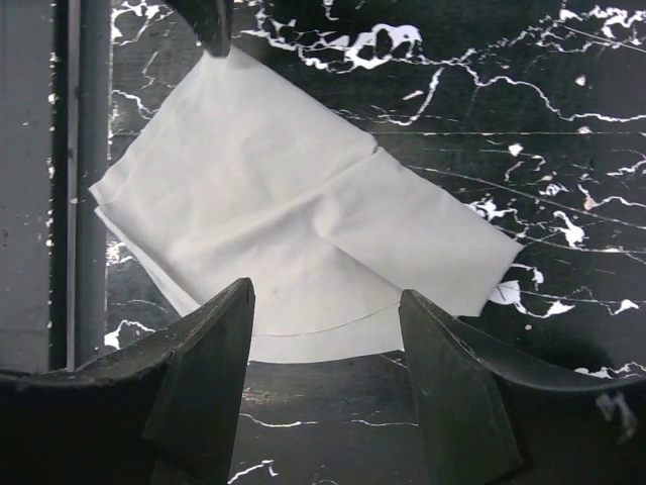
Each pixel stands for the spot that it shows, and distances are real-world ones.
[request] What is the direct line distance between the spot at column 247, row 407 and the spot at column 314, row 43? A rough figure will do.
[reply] ~0.23 m
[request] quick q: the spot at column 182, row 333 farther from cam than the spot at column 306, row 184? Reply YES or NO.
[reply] NO
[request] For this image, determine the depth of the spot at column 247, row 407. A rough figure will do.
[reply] ~0.25 m
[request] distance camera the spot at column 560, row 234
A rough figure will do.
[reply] ~0.21 m
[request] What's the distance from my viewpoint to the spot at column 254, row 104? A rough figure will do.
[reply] ~0.24 m
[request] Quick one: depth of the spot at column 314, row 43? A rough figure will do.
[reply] ~0.24 m
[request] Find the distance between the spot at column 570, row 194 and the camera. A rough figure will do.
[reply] ~0.21 m
